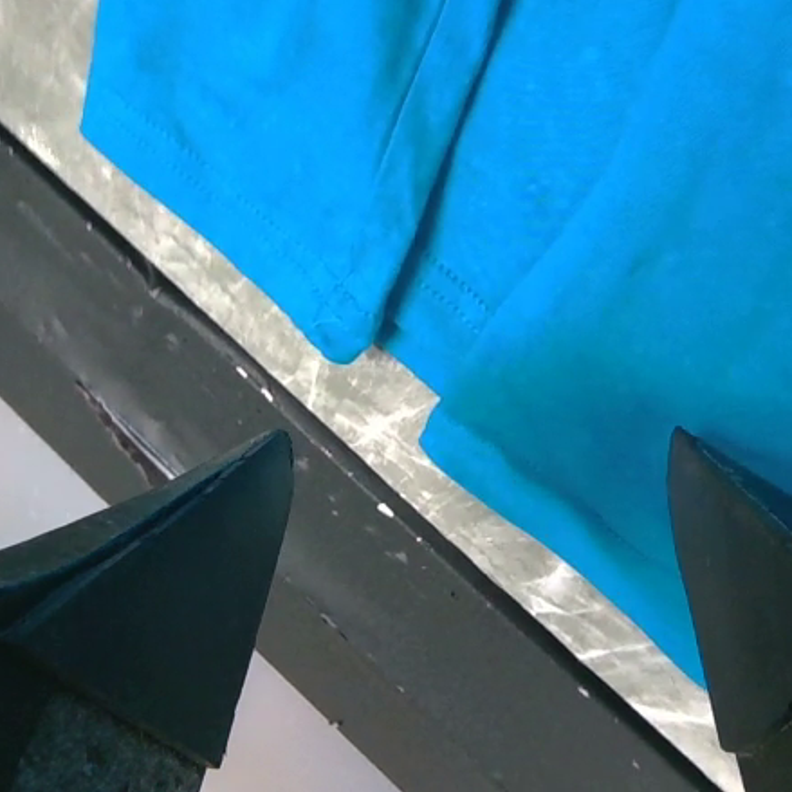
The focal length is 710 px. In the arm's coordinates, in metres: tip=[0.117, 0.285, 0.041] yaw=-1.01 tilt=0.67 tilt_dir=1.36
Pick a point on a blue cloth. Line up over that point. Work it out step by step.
Blue cloth: at (726, 184)
Going straight down, the gripper lands at: (530, 401)
Offset right in the image ~ 0.038 m
Offset up in the image ~ 0.054 m
Image right, in the arm's axes = (cos(yaw), sin(yaw)) = (cos(-1.01), sin(-1.01)) = (0.532, -0.847)
Image up, in the arm's axes = (-sin(yaw), cos(yaw)) = (0.847, 0.532)
Move = offset right * image right + offset up * image up = 0.038 * (0.532, -0.847) + 0.054 * (0.847, 0.532) = (0.066, -0.003) m
Goal = tip + move = (0.117, 0.285) + (0.066, -0.003) = (0.183, 0.282) m
Length of the move = sqrt(0.066**2 + (-0.003)**2) = 0.066 m
Lined up already (within 0.02 m)? 0.066 >= 0.02, so no
